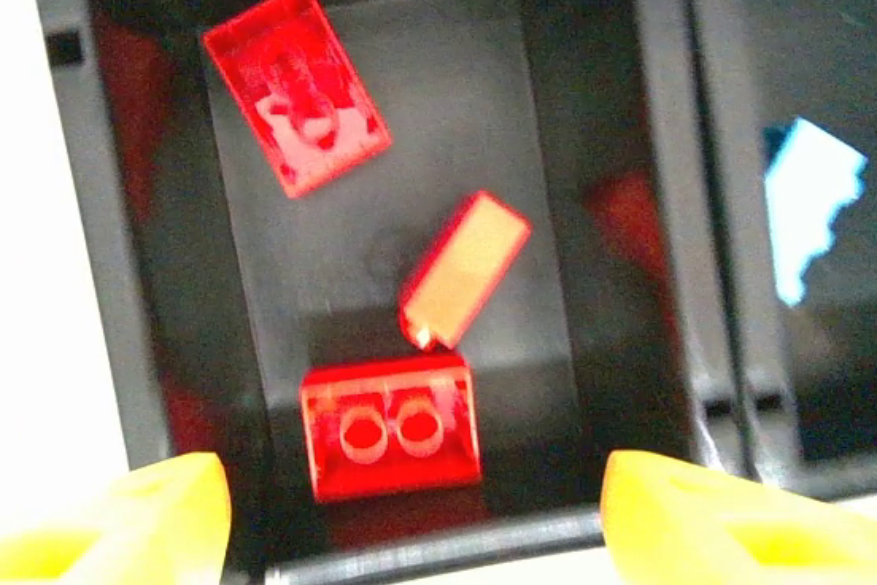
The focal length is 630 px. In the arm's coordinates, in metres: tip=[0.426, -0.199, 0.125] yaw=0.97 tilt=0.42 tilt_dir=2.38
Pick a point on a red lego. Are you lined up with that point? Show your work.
Red lego: at (391, 428)
Spot straight below the gripper: (393, 366)
Gap right in the image ≈ 0.000 m
Gap up in the image ≈ -0.017 m
Image right, in the arm's axes = (cos(yaw), sin(yaw)) = (cos(0.97), sin(0.97)) = (0.565, 0.825)
Image up, in the arm's axes = (-sin(yaw), cos(yaw)) = (-0.825, 0.565)
Move = gap right * image right + gap up * image up = 0.000 * (0.565, 0.825) + (-0.017) * (-0.825, 0.565) = (0.014, -0.010) m
Goal = tip + move = (0.426, -0.199) + (0.014, -0.010) = (0.440, -0.209) m
Length of the move = sqrt(0.014^2 + (-0.010)^2) = 0.017 m
Lined up (within 0.02 m)? 0.017 < 0.02, so yes
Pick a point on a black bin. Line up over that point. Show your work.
Black bin: at (507, 8)
Spot straight below the gripper: (393, 366)
Gap right in the image ≈ 0.037 m
Gap up in the image ≈ 0.104 m
Image right, in the arm's axes = (cos(yaw), sin(yaw)) = (cos(0.97), sin(0.97)) = (0.565, 0.825)
Image up, in the arm's axes = (-sin(yaw), cos(yaw)) = (-0.825, 0.565)
Move = gap right * image right + gap up * image up = 0.037 * (0.565, 0.825) + 0.104 * (-0.825, 0.565) = (-0.065, 0.089) m
Goal = tip + move = (0.426, -0.199) + (-0.065, 0.089) = (0.361, -0.110) m
Length of the move = sqrt((-0.065)^2 + 0.089^2) = 0.110 m
Lined up before moving (within 0.02 m)? 0.110 >= 0.02, so no
